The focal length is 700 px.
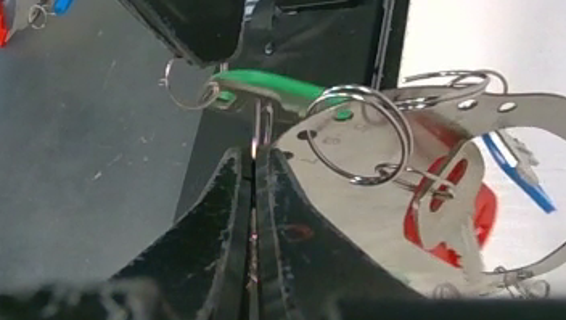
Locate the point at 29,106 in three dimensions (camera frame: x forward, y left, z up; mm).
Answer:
(640, 237, 50)

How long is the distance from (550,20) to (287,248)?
1.090ft

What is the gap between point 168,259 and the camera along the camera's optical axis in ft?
0.289

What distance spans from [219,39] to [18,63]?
57.6 centimetres

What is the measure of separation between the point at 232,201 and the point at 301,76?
1.181ft

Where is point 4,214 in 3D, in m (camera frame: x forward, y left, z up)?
(0.605, 0.243, -0.047)

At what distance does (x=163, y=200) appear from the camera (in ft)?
1.644

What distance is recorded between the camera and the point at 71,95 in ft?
1.993

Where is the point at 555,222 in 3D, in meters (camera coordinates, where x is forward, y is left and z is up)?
(0.343, -0.131, -0.029)

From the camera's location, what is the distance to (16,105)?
65.2 cm

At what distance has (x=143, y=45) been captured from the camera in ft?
1.874

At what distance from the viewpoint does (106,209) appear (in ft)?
1.746

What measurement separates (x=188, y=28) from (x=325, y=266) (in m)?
0.084

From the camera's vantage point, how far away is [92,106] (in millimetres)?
584

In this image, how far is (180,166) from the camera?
0.500 m

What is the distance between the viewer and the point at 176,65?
542mm
